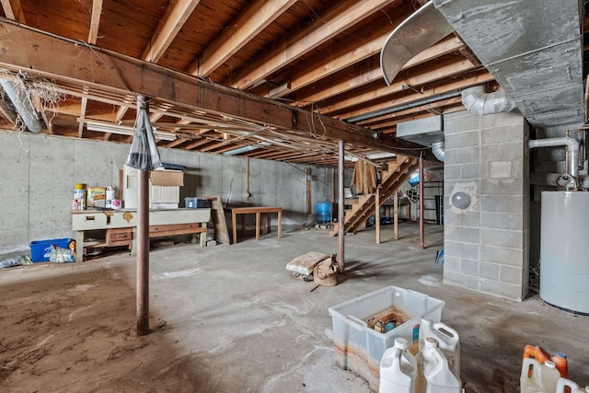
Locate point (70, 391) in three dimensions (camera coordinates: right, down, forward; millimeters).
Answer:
(-1202, 1046, 1396)

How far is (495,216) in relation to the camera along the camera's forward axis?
275cm

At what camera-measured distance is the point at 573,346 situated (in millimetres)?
1810

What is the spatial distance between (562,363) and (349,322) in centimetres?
88

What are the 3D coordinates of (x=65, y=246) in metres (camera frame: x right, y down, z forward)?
(-3.65, 0.79, 4.15)

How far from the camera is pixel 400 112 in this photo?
322cm

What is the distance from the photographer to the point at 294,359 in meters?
1.66

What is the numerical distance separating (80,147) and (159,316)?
3916 millimetres

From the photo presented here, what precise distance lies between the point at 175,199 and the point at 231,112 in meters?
3.38

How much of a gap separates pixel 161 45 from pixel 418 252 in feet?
15.3

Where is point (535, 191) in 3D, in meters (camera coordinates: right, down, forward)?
(2.93, -0.06, 3.17)

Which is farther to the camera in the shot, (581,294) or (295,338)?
(581,294)

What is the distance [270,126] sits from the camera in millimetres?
2932

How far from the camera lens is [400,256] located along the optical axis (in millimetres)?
4340

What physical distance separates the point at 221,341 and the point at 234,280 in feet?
4.33

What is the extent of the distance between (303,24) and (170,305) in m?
2.61

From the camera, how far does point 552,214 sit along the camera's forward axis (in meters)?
2.46

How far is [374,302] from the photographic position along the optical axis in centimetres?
179

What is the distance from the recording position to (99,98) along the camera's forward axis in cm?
231

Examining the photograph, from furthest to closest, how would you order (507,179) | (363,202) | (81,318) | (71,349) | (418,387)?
(363,202) → (507,179) → (81,318) → (71,349) → (418,387)

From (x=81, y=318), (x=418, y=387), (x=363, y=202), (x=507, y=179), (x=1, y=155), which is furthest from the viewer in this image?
(x=363, y=202)
